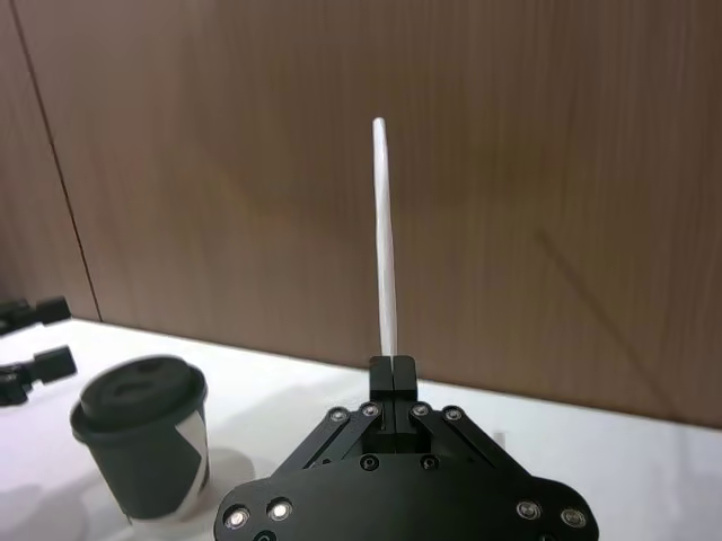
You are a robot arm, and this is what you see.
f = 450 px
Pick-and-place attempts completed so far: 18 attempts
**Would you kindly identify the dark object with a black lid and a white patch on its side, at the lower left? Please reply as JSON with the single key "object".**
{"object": "cup"}

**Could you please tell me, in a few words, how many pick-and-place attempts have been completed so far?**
18 attempts

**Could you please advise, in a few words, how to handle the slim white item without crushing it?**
Grip it lightly and move slowly

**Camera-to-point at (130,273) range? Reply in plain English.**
61.5 cm from the camera.

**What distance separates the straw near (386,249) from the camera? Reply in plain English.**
About 19.5 cm from the camera.

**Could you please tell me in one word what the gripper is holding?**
Straw

